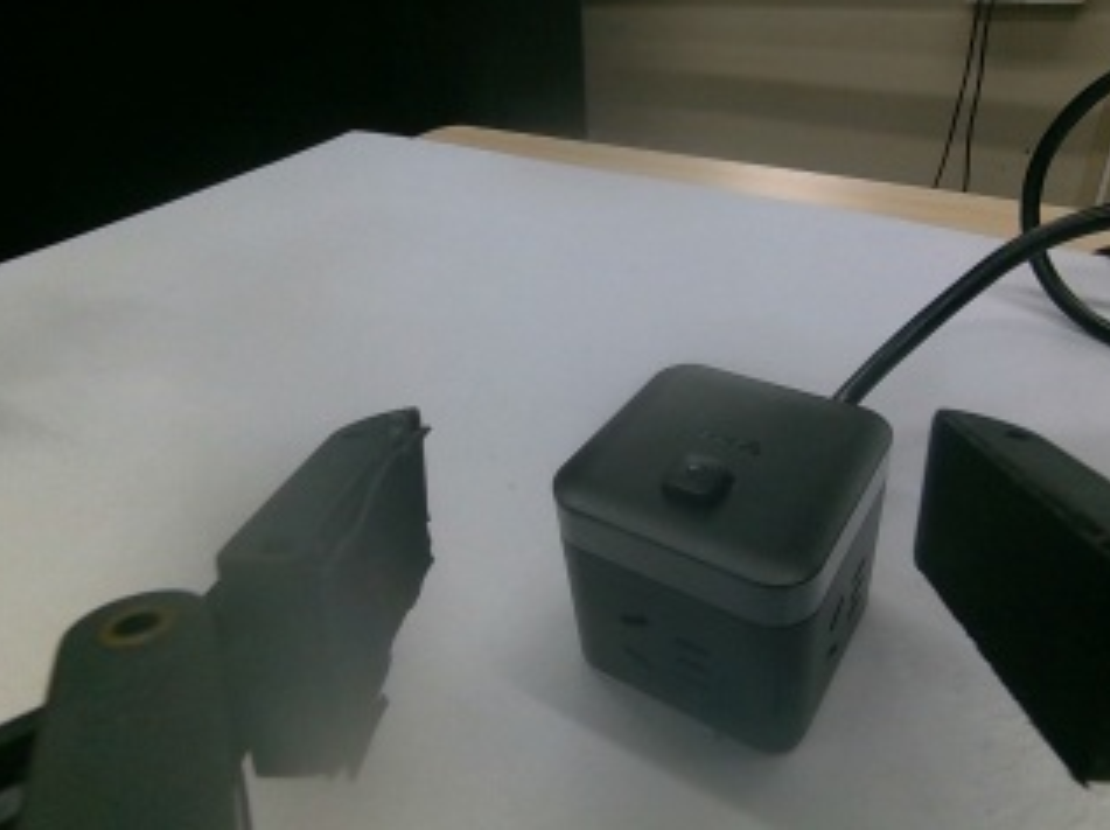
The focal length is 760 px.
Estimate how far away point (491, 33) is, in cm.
121.7
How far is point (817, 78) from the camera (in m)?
1.413
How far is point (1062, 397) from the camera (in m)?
0.259
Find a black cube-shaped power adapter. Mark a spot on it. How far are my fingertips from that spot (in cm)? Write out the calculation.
Where the fingertips would meet: at (664, 453), depth ≈ 11.2 cm
Black cube-shaped power adapter: at (723, 488), depth ≈ 15.3 cm
Ahead = object depth − fingertip depth = 15.3 − 11.2 = 4.1 cm
Right of the fingertips ≈ 1.5 cm
Down from the fingertips ≈ 0.9 cm
Straight-line distance = √(ahead² + right² + down²) = √(4.1² + 1.5² + 0.9²) = 4.5 cm
